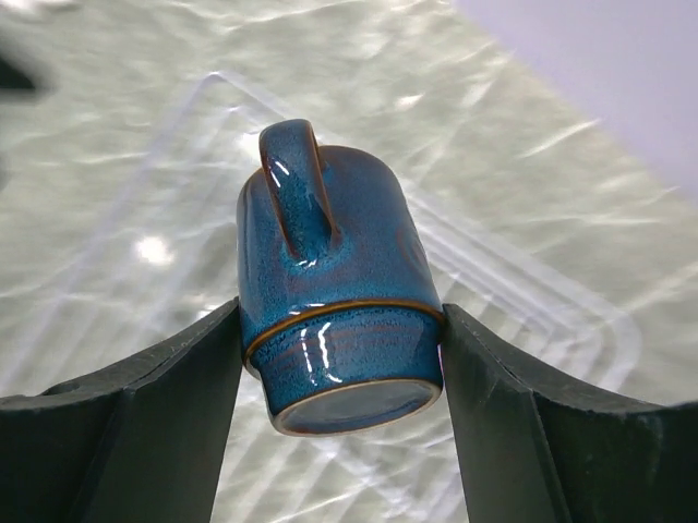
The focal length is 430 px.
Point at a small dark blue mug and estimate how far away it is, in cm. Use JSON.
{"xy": [343, 316], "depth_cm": 10.9}
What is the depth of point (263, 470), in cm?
36.5
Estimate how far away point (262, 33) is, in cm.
39.9
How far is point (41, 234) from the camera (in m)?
0.412
